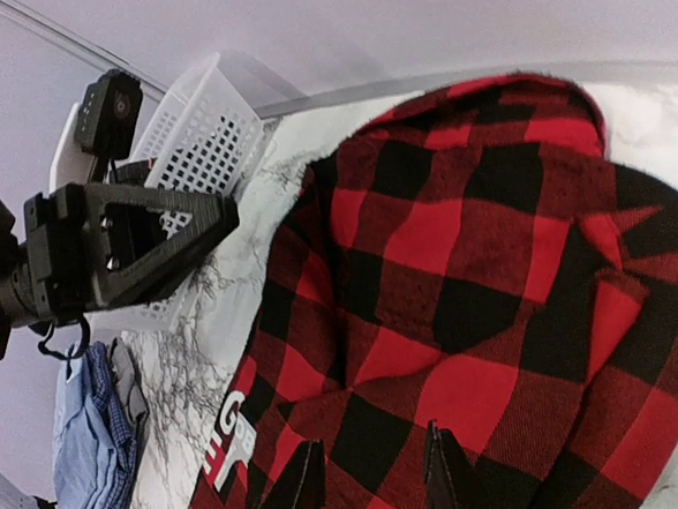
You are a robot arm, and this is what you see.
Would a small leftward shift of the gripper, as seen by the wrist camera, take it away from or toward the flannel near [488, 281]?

away from

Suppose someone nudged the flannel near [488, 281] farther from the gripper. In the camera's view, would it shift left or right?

right

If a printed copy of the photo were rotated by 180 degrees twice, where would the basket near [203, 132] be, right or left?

left

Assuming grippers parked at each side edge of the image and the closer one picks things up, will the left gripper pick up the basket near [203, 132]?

yes

